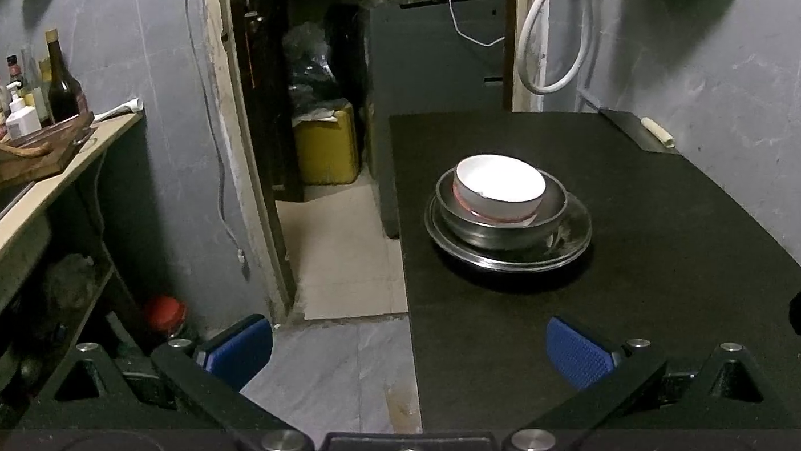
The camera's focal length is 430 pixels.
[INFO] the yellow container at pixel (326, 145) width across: 27.5 cm
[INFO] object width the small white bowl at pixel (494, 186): 8.1 cm
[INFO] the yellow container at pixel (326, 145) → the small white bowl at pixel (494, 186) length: 158.1 cm
